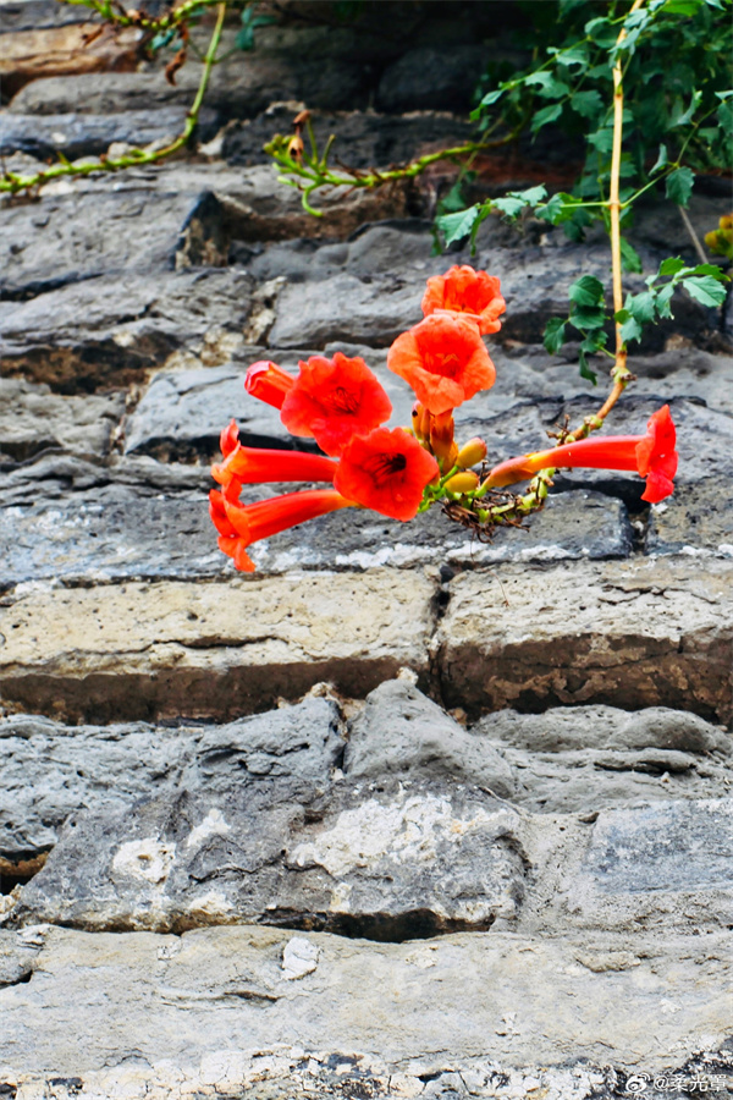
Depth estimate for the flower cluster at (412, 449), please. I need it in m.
0.531 m
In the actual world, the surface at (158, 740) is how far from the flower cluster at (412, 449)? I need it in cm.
21.7 cm
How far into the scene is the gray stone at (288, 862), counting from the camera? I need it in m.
0.592 m
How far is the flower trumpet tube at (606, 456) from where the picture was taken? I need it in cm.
60.3 cm
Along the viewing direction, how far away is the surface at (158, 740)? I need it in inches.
26.5 in
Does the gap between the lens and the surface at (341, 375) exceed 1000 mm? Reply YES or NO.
NO
